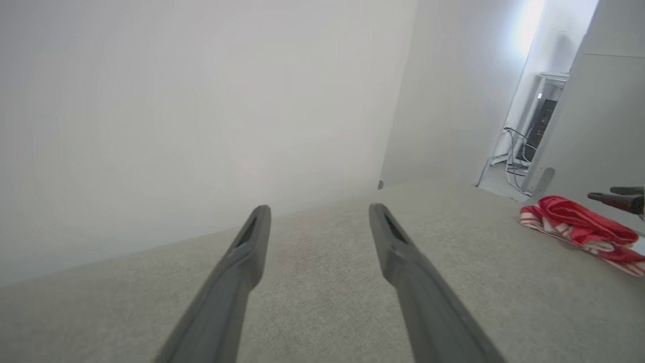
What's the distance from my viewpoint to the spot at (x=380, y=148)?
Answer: 69.7 cm
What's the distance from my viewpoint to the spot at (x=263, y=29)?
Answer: 40.4 cm
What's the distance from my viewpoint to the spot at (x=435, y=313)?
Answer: 6.2 cm
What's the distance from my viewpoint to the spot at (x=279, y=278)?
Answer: 25.2 cm
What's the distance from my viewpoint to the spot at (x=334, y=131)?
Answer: 57.4 cm
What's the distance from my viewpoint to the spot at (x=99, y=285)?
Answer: 23.3 cm
